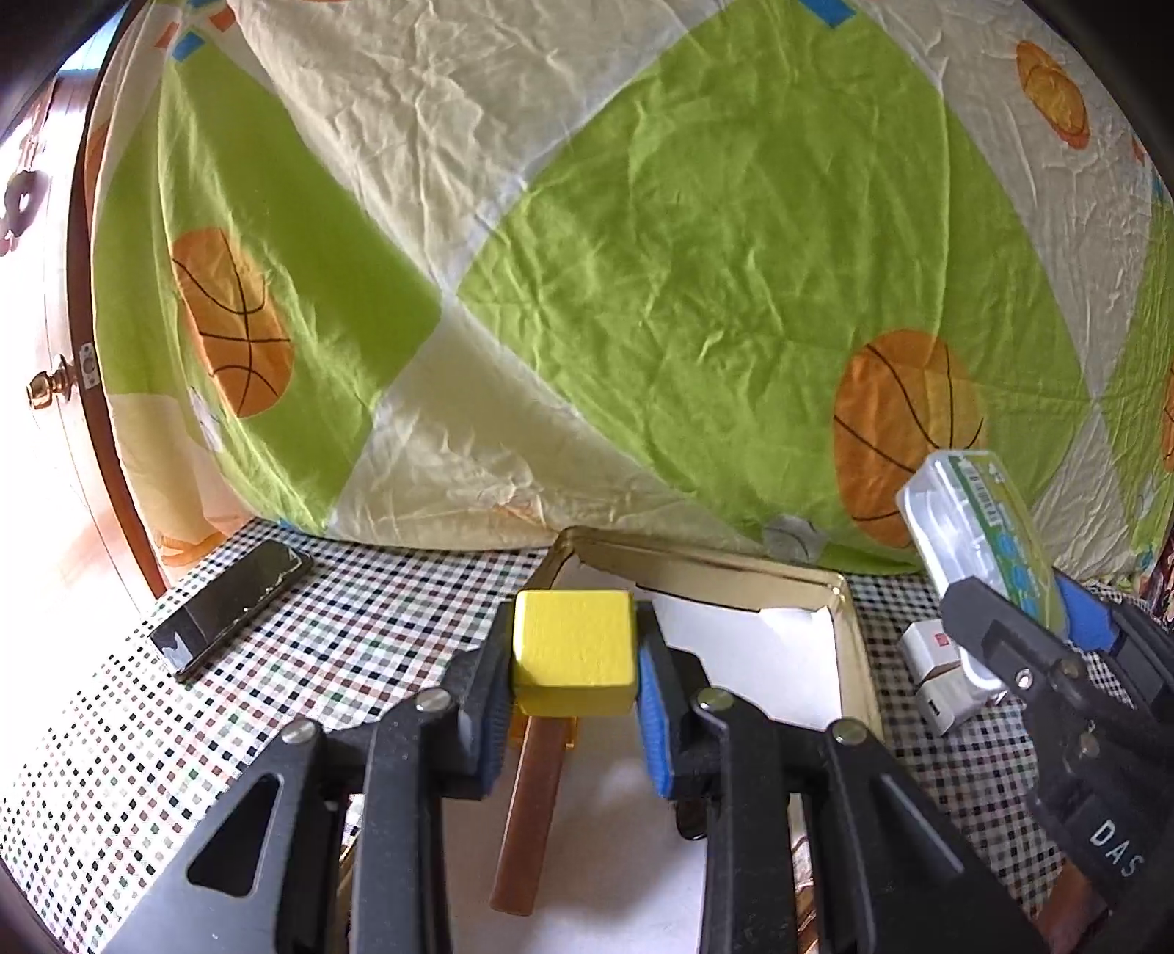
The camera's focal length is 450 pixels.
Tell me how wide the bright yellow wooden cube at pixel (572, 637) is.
Around 2.7 centimeters, I'd say.
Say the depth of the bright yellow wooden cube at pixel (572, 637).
9.8 centimeters.
